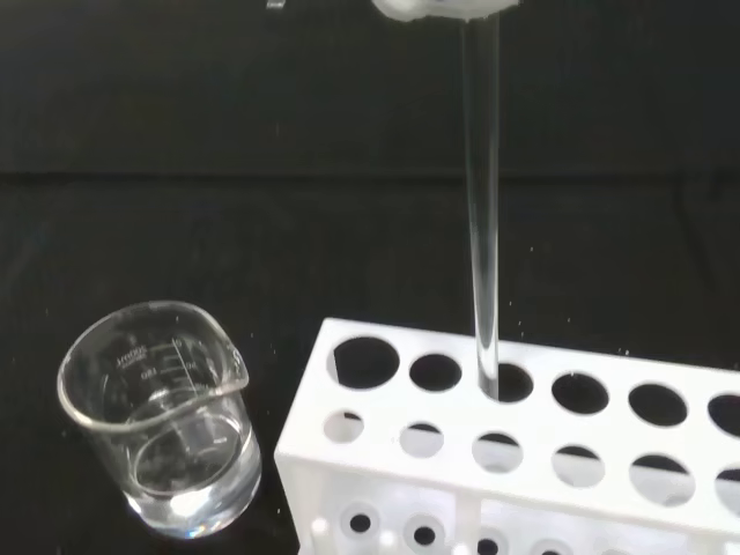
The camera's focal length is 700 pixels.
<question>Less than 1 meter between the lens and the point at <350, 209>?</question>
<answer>Yes</answer>
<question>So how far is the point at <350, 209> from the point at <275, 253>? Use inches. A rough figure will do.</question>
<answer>Approximately 3 inches.</answer>
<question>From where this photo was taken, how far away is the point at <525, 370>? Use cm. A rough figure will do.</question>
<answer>29 centimeters, roughly.</answer>
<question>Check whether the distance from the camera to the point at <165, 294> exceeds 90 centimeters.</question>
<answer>No</answer>
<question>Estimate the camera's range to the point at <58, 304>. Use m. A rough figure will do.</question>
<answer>Close to 0.46 meters.</answer>
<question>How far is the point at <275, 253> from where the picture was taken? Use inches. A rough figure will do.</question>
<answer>Roughly 19 inches from the viewpoint.</answer>
